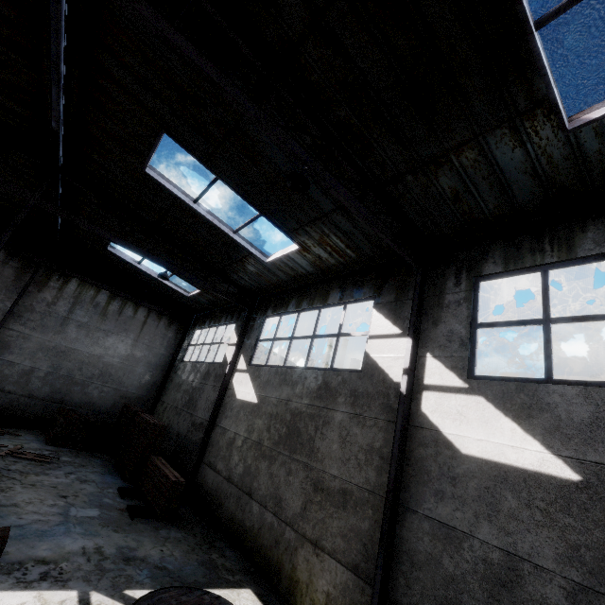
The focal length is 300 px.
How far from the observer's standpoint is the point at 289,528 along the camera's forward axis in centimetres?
685

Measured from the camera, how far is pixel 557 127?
170 inches

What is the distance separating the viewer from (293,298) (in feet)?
36.5

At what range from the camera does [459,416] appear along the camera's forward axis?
205 inches

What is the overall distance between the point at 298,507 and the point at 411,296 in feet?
18.1

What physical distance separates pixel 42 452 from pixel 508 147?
16.3m

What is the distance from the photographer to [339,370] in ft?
25.9

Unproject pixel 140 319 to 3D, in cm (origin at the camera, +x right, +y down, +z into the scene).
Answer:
(-949, 102, 1770)

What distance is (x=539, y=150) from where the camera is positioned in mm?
4664

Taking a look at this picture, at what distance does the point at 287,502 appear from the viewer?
284 inches

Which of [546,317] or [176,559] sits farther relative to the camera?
[176,559]

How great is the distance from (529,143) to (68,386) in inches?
779

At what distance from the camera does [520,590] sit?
3.81m

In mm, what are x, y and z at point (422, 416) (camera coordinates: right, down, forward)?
(2250, 2143, 5691)

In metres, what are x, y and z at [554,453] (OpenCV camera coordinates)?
(3.43, 2.05, 4.12)

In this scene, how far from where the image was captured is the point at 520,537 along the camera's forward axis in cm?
402

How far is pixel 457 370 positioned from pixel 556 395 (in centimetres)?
146

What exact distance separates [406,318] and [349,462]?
339 centimetres

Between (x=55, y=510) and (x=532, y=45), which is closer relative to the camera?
(x=532, y=45)

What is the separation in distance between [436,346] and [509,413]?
170 cm

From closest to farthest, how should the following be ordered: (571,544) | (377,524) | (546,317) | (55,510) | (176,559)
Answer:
(571,544)
(546,317)
(377,524)
(176,559)
(55,510)

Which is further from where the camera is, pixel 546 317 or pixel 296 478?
pixel 296 478

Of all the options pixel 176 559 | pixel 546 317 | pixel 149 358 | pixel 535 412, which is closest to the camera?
pixel 535 412
